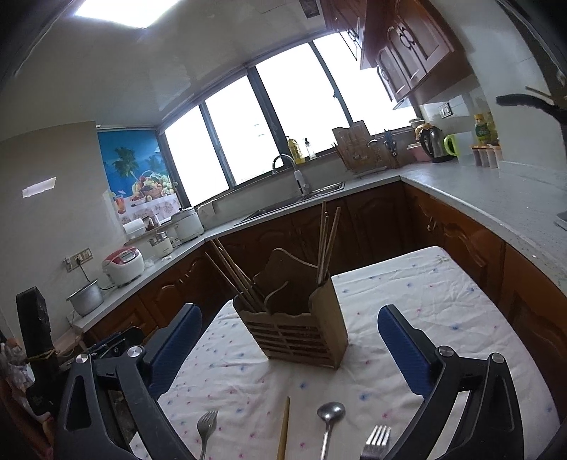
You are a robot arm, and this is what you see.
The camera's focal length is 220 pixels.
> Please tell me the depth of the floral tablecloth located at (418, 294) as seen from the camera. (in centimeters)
About 32.5 cm from the camera.
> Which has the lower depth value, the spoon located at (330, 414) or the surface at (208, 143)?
The spoon located at (330, 414).
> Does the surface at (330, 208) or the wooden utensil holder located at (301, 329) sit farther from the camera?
The farther one is the surface at (330, 208).
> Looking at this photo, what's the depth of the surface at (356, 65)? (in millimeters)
The surface at (356, 65) sits about 1301 mm away.
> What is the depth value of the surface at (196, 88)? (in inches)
It's roughly 62.8 in from the lens.
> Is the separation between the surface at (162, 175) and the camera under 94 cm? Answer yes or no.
No.
